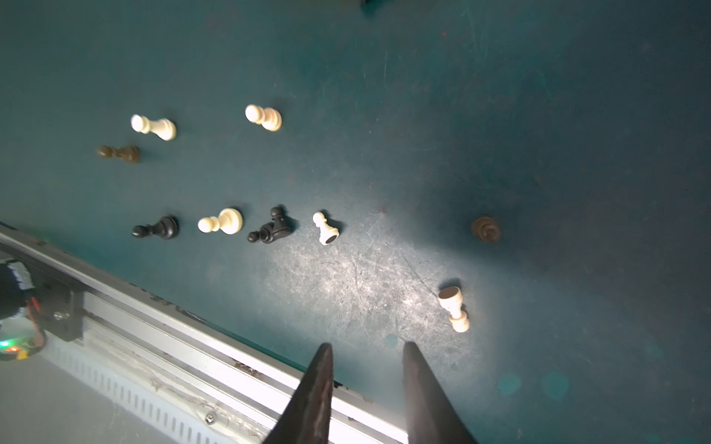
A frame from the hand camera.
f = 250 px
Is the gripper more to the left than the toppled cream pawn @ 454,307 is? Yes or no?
Yes
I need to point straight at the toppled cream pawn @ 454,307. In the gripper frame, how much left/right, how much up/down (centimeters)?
Right 6.4 centimeters; down 4.0 centimeters
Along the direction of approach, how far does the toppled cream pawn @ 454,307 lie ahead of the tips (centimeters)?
6.6 centimeters
